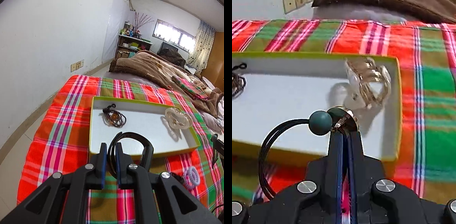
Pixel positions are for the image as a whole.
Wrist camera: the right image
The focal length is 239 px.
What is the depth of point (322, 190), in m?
0.077
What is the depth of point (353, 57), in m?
0.299
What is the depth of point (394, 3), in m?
0.498
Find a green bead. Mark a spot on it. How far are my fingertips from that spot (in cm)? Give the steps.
Where the fingertips would meet: pixel (344, 145), depth ≈ 12.9 cm
Green bead: pixel (321, 121), depth ≈ 12.4 cm
Ahead = object depth - fingertip depth = 12.4 - 12.9 = -0.5 cm
Right of the fingertips ≈ -1.2 cm
Down from the fingertips ≈ -1.5 cm
Total distance = √(ahead² + right² + down²) = √((-0.5)² + (-1.2)² + (-1.5)²) = 2.0 cm
